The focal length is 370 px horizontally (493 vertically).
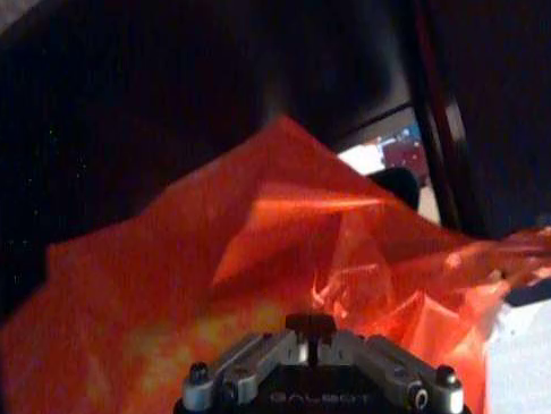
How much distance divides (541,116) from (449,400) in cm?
25.0

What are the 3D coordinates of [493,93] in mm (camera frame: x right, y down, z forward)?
(185, -72, 303)

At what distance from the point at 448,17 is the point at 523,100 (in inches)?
3.22

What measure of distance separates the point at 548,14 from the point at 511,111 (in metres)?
0.066

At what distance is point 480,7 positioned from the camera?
308 millimetres

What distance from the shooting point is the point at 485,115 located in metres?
0.305

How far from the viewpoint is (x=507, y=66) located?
30.0cm

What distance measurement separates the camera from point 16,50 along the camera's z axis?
539 mm

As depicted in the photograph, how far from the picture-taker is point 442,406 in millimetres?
125

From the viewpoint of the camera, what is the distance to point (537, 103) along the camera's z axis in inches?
11.44

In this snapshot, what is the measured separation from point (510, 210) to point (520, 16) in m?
0.123

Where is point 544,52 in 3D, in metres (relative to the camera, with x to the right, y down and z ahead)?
(0.221, -0.095, 0.291)

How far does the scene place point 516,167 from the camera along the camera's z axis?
0.294 m

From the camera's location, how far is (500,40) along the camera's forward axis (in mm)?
303

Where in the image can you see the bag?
(297, 265)
